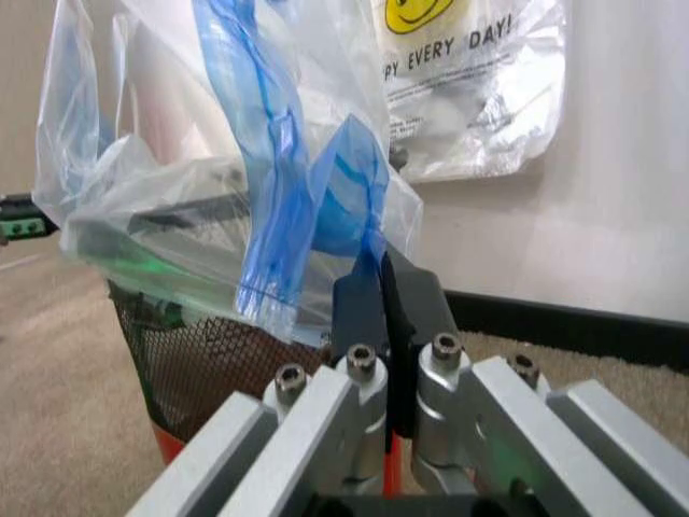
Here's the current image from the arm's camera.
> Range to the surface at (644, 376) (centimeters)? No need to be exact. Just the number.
42
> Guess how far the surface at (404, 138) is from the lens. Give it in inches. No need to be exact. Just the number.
19
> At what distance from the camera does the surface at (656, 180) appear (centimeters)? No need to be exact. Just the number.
39
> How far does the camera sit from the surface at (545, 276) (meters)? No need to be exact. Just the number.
0.48
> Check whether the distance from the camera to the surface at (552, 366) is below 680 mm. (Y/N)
Y.
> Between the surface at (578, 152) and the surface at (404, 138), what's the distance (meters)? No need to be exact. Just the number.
0.21
